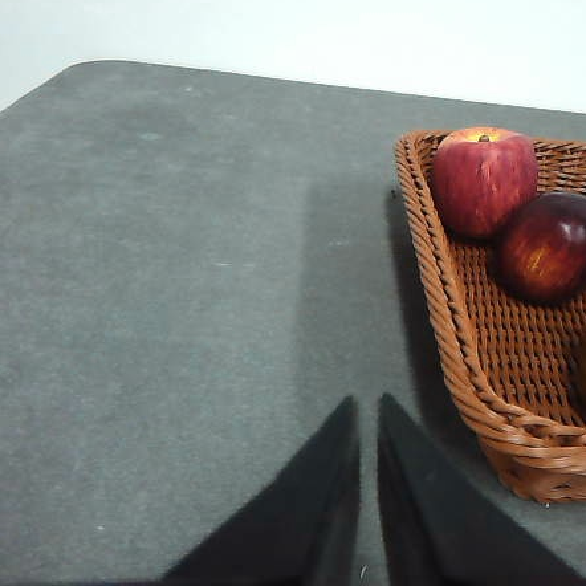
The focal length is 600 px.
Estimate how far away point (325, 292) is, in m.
0.357
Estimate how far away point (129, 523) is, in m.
0.220
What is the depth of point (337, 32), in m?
0.685
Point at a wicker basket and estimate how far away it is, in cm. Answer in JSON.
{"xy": [505, 348], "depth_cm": 31.8}
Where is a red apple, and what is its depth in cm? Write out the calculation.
Location: (484, 171)
Opposite edges: (484, 127), (484, 237)
Size in pixels = 237 - 127 = 110 px
Physical size ~ 7.2 cm
Distance = focal length * physical size / size in pixels = 600 * 7.2 / 110 = 39.3 cm
